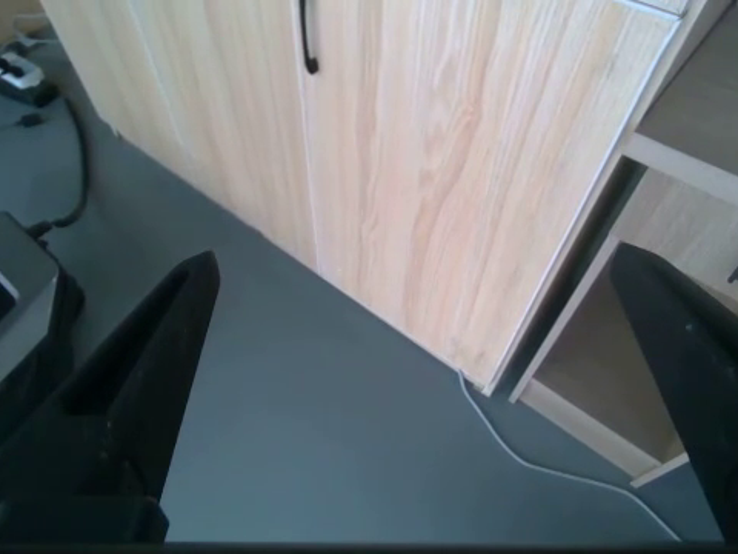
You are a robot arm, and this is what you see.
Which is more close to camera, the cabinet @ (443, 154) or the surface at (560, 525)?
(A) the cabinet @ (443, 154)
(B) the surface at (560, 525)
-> (A)
